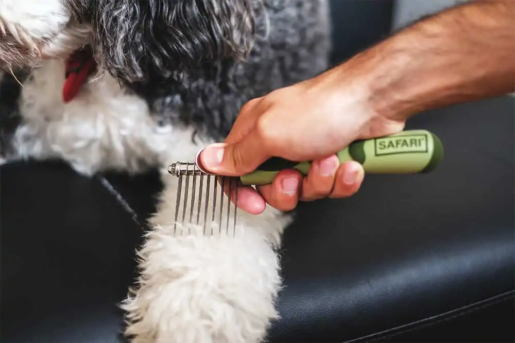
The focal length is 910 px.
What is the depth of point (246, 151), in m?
0.562
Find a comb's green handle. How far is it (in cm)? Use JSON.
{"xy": [370, 157], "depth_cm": 55.4}
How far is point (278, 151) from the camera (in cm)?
55.8
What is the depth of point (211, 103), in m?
0.719
